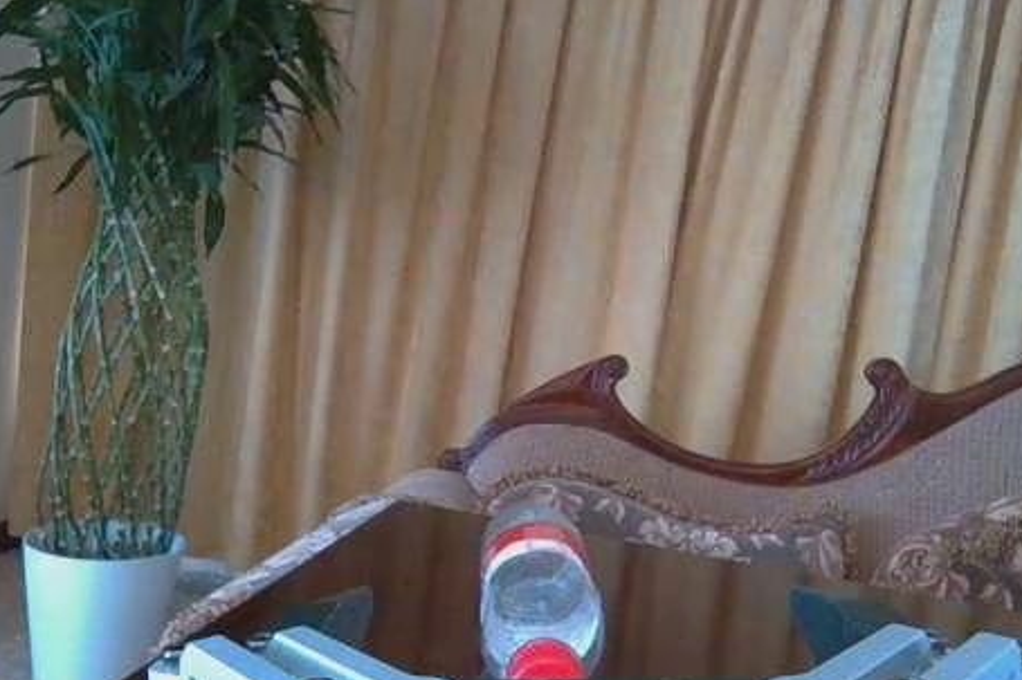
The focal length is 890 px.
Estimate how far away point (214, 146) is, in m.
1.825
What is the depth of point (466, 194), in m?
2.418
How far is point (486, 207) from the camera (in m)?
2.417
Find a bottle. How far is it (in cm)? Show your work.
Pixel: (542, 611)
Endpoints: (481, 591), (598, 591)
Size in pixels = 598 - 481 = 117 px
True size: about 6.0 cm
Depth = focal length * true size / size in pixels = 890 * 6.0 / 117 = 45.6 cm
